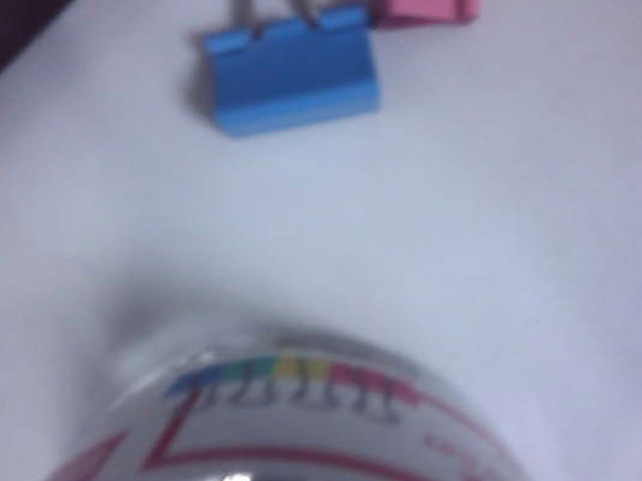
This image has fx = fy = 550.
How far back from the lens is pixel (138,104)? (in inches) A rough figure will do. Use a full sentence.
The z-distance from the camera to pixel (138,104) is 4 in.
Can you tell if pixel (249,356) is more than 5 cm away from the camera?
Yes.
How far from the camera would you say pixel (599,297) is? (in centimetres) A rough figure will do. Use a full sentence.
Looking through the camera, pixel (599,297) is about 10 cm away.
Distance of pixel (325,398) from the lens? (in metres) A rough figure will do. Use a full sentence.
Along the camera's viewing axis, pixel (325,398) is 0.08 m out.
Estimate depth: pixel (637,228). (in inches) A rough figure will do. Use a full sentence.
The z-distance from the camera to pixel (637,228) is 4 in.
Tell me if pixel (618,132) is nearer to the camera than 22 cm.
Yes.
